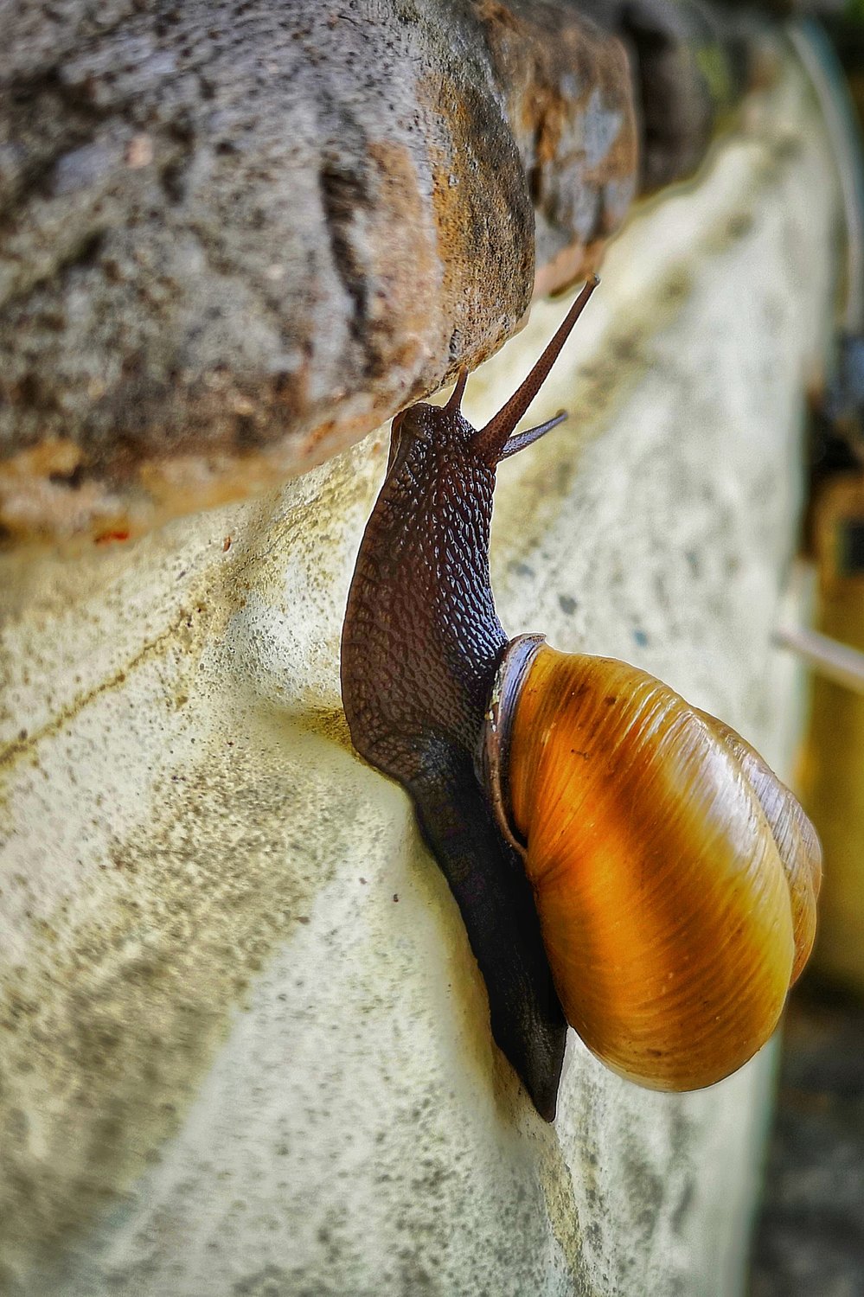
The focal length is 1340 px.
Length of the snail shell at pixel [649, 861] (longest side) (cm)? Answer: 2.1
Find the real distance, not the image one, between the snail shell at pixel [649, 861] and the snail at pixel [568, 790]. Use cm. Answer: 0.5
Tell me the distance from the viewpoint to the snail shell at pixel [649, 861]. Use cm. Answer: 5.9
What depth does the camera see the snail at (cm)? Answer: 6.1
